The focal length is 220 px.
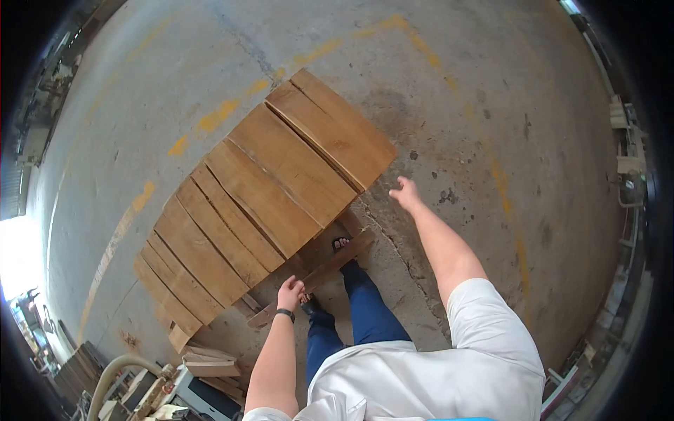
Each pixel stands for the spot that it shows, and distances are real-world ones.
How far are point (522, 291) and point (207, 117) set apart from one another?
3.344m

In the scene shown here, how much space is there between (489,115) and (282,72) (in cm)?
167.5

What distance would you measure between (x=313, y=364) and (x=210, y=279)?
54.8cm

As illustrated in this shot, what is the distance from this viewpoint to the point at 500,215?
1385 mm

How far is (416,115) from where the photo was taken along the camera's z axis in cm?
122.5

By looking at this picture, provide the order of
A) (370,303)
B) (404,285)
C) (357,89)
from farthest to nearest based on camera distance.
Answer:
(404,285), (357,89), (370,303)

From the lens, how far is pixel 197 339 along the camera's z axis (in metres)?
1.348

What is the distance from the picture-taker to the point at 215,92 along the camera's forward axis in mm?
1122

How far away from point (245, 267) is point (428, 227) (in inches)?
26.31

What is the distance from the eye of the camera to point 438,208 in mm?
1296

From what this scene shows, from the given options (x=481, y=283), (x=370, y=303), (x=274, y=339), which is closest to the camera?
(x=481, y=283)

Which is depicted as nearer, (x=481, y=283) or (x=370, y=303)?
(x=481, y=283)

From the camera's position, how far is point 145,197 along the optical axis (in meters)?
1.168

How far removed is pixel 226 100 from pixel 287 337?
4.562 ft

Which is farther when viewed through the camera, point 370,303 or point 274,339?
point 370,303

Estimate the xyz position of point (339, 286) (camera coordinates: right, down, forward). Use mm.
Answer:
(54, 387, 1264)

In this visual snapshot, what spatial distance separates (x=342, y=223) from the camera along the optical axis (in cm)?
117.3

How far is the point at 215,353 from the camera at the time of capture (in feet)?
4.424

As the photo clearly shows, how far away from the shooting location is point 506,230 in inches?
55.15

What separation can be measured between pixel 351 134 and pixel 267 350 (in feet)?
2.351

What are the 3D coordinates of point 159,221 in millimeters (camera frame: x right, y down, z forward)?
(-780, -4, 756)

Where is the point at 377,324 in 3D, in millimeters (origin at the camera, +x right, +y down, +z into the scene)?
(157, 344, 652)

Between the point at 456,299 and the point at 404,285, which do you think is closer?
the point at 456,299
